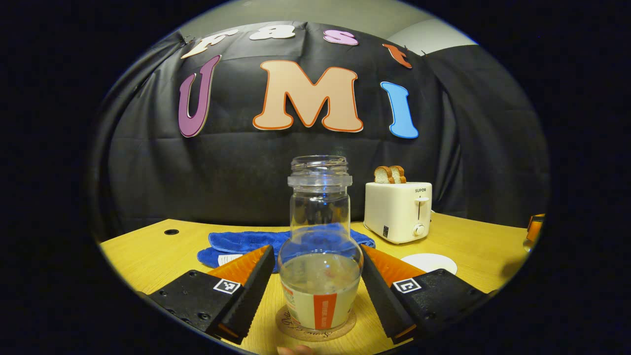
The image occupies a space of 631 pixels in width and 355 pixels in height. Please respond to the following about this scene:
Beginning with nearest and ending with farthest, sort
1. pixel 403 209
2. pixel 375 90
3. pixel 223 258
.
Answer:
pixel 223 258, pixel 403 209, pixel 375 90

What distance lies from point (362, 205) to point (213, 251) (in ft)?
1.48

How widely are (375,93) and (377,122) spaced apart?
0.470ft

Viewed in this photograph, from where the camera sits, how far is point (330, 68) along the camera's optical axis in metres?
0.44

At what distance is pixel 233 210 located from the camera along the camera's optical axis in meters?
0.45

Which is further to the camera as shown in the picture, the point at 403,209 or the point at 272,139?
the point at 272,139

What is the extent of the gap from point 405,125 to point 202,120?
0.69 m

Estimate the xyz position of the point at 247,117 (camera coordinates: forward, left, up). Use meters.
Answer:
(0.404, 0.202, 0.210)

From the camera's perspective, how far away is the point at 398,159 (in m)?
0.51

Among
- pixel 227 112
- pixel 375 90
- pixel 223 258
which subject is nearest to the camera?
pixel 223 258

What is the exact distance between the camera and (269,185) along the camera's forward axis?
0.45 metres

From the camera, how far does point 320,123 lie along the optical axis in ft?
1.46

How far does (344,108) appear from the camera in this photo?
45.2cm

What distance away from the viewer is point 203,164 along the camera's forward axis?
0.41 m

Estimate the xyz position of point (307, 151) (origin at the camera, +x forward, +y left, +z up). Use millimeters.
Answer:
(454, 23, 94)

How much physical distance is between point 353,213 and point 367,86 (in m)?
0.53

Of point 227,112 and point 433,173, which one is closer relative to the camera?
point 227,112

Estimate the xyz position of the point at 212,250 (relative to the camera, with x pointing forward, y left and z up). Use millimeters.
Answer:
(239, 210, -164)

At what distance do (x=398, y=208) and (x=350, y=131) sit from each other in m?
0.30

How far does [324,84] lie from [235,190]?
1.574 feet

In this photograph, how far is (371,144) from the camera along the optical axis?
492 mm

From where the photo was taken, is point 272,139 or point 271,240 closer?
point 271,240

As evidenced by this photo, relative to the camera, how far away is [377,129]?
0.50 meters
